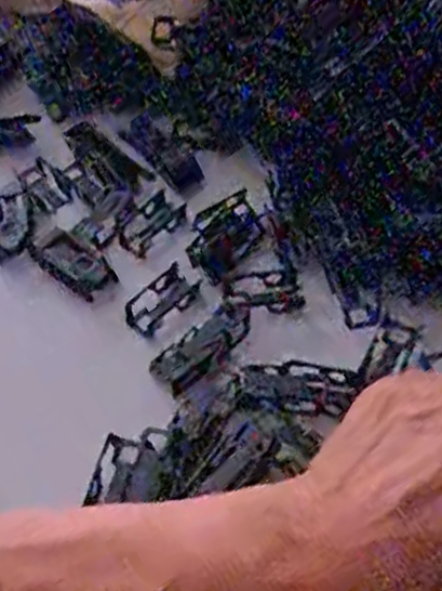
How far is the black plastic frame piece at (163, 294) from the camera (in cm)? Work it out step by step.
Edges: (136, 332), (199, 279)
Actual size: about 4.2 cm
Size in pixels = sqrt((199 - 136)^2 + (332 - 279)^2) = 82 px
Focal length: about 780 px
Depth = focal length * actual size / size in pixels = 780 * 4.2 / 82 = 40.0 cm
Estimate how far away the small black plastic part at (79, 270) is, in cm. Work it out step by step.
Edges: (48, 234), (115, 283)
Actual size: about 4.4 cm
Size in pixels = sqrt((115 - 48)^2 + (283 - 234)^2) = 83 px
Depth = focal length * actual size / size in pixels = 780 * 4.4 / 83 = 41.3 cm
